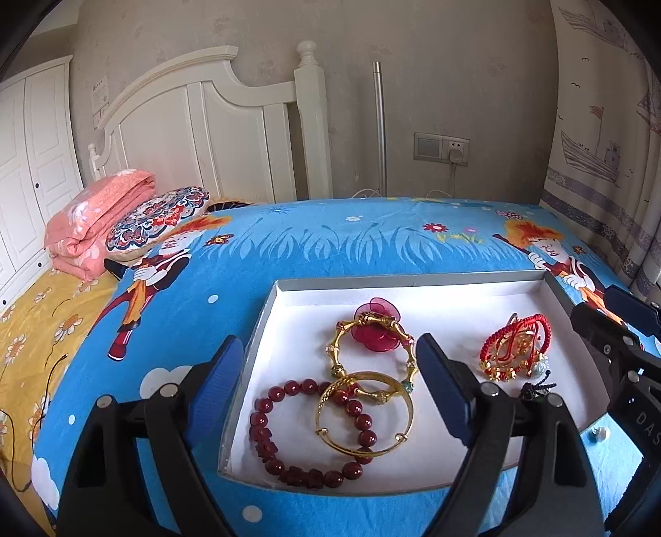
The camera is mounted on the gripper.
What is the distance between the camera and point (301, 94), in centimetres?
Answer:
About 60.0 centimetres
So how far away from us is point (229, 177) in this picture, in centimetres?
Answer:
About 83.8 centimetres
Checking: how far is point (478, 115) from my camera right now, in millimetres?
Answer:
About 553 millimetres
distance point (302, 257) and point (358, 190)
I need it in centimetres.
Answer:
About 56.1 centimetres
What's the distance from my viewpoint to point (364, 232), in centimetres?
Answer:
About 35.3 centimetres
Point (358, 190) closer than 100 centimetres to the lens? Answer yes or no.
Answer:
Yes
